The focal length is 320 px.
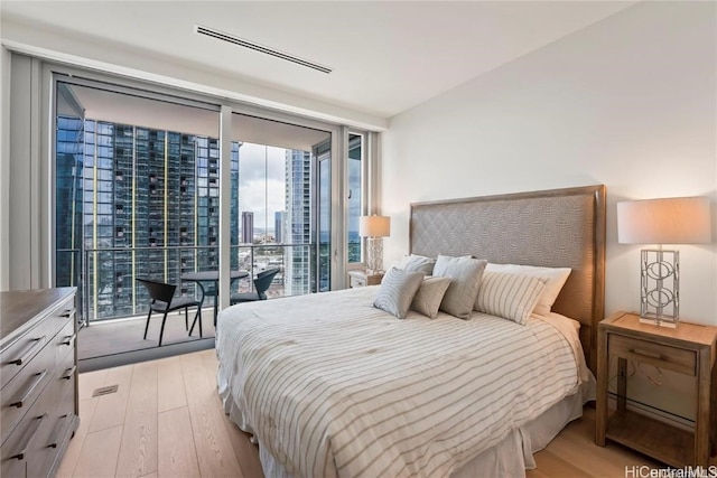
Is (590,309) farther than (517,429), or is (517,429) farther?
(590,309)

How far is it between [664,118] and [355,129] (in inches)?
126

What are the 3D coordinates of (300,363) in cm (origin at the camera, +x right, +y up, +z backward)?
(-26, -56, -143)

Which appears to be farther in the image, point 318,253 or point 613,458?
point 318,253

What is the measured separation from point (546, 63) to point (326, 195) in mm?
2754

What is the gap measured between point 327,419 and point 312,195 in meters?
3.61

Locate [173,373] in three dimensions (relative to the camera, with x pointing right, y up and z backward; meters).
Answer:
(-1.64, -1.19, -2.83)

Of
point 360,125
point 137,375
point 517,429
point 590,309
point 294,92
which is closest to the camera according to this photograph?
point 517,429

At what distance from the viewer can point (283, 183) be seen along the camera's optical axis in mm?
4332

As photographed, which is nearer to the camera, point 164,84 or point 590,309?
point 590,309

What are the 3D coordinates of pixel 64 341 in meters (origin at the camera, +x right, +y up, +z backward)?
(-1.64, -0.58, -1.79)

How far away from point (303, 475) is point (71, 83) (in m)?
3.70

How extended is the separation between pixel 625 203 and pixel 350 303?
191cm

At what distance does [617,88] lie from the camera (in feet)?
7.40

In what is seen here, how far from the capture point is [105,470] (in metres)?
1.67

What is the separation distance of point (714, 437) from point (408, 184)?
3195mm

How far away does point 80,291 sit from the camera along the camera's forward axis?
3.59 meters

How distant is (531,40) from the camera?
2.58 m

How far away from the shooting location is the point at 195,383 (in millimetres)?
2645

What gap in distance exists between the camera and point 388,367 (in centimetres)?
140

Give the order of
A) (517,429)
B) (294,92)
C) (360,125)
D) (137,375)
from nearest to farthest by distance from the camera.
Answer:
(517,429), (137,375), (294,92), (360,125)

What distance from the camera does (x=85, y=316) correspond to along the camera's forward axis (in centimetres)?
387

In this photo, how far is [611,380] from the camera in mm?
2244
